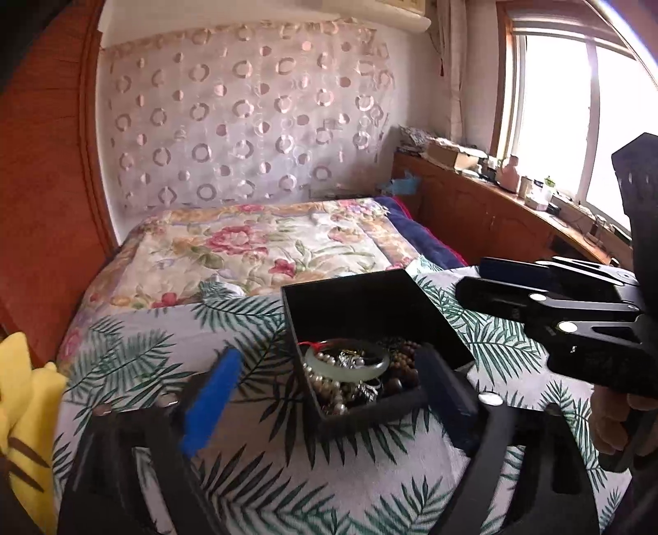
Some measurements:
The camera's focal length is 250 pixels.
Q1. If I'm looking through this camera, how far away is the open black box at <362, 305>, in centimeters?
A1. 25.3 centimeters

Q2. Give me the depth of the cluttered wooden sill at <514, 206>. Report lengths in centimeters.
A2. 103.6 centimeters

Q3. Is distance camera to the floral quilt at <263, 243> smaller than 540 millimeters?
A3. No

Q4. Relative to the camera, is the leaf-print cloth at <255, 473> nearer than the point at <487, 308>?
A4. No

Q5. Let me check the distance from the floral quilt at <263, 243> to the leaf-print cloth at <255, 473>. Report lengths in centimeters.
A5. 90.2 centimeters

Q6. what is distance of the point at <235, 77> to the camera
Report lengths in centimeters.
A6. 126.6 centimeters

